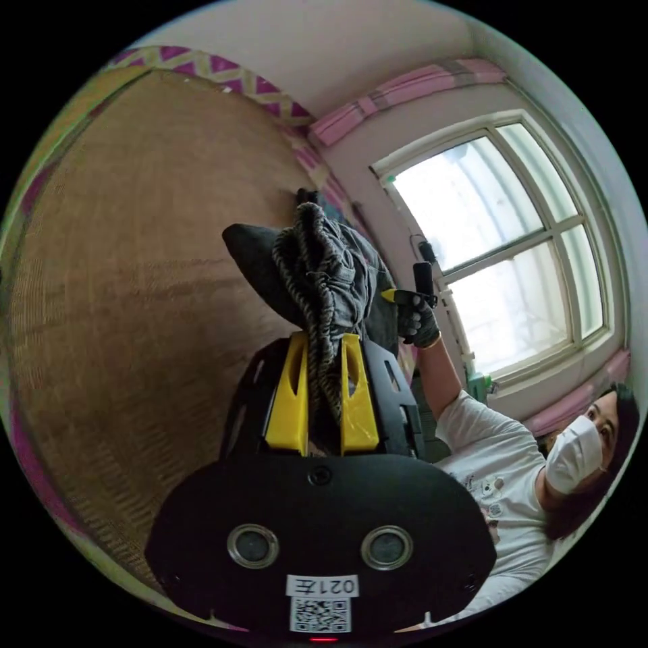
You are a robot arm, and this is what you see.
<question>From where this photo was taken, how far away is the surface at (459, 265)?</question>
<answer>47.1 inches</answer>
<question>Which is nearest the camera out of the surface at (455, 216) and the surface at (210, 422)?</question>
<answer>the surface at (210, 422)</answer>
<question>Estimate depth: the surface at (468, 299).</question>
<answer>48.8 inches</answer>
<question>whats closer to the camera the surface at (192, 312) or the surface at (445, 298)</question>
<answer>the surface at (192, 312)</answer>
<question>Say how far the surface at (455, 216) is from the surface at (459, 265).</question>
<answer>15.5 inches</answer>
<question>Distance from the surface at (445, 298) to the surface at (468, 299)?</question>
<answer>8.3 inches</answer>
<question>Less than 4.5 inches between the lens and the surface at (208, 256)? (yes/no)</question>
<answer>no</answer>
<question>I'm wondering how far the surface at (208, 256) is from the surface at (192, 312).</question>
<answer>3.8 inches</answer>
